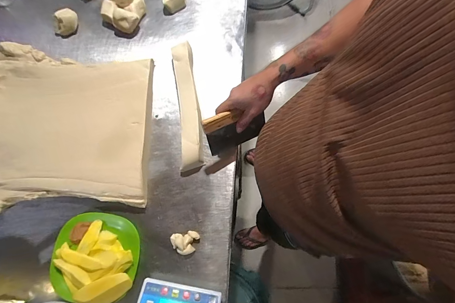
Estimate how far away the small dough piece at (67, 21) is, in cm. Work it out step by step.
Edge pixels: (65, 7), (65, 38)
Physical size ≈ 8.1 cm
Apparent size = 38 - 7 = 31 px
Focal length ≈ 260 px
Distance = focal length × physical size / apparent size = 260 × 8.1 / 31 = 67.9 cm
